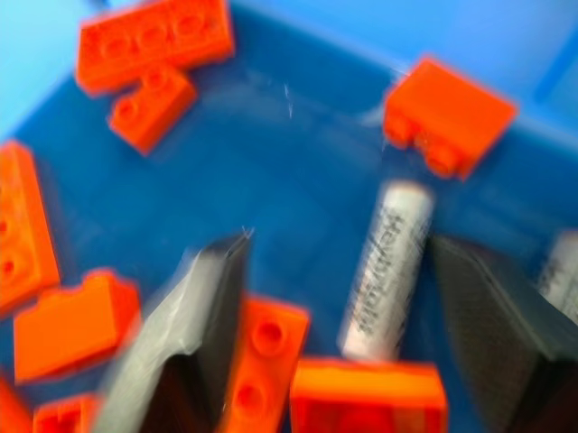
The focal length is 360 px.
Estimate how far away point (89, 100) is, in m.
0.14
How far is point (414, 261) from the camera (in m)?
0.10
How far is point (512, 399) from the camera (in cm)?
6.5
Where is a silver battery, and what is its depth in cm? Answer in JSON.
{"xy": [387, 271], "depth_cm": 9.5}
